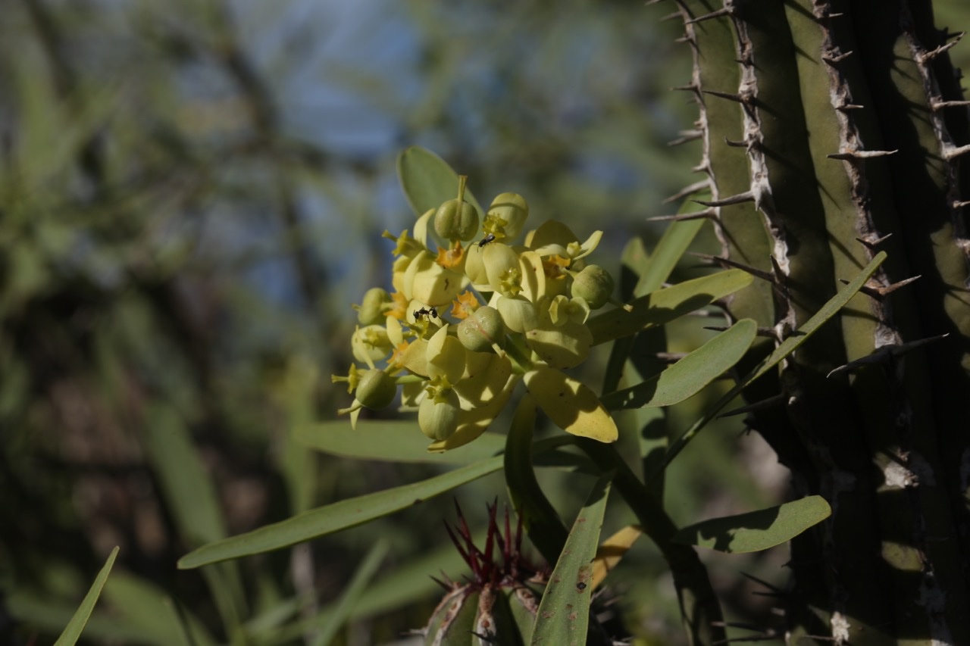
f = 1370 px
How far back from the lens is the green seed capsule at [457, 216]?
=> Close to 26.7 centimeters.
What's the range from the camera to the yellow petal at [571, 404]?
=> Roughly 25.4 centimeters from the viewpoint.
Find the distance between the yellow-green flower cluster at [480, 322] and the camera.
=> 24.6 centimeters, roughly.
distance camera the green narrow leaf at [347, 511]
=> 26.6 centimeters, roughly.
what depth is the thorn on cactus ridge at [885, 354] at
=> Looks like 25.4 centimeters.
